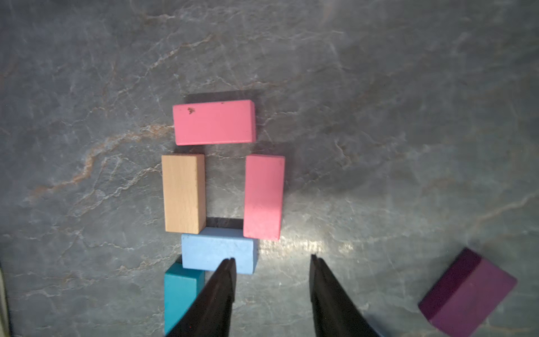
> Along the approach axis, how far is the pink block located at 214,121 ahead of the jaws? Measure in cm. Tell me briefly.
7.6 cm or so.
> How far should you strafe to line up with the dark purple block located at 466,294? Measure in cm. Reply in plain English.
14.1 cm right to line up with the dark purple block located at 466,294.
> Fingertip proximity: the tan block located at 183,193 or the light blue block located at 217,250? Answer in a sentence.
The light blue block sits closer.
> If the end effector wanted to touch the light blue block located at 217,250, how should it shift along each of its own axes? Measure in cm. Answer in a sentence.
Measured from the fingertips in the gripper's frame, the light blue block located at 217,250 lies 4.4 cm left, 3.9 cm down and 4.5 cm forward.
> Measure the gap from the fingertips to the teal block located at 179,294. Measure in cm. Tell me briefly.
Looks like 11.6 cm.
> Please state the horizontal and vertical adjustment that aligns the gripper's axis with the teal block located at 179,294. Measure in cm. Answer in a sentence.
The in-plane displacement from the gripper axis to the teal block located at 179,294 amounts to 7.9 cm left and 7.7 cm down.
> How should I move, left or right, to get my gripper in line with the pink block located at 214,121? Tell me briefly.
Should be left.
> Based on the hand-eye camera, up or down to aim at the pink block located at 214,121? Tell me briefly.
Needs to go up.
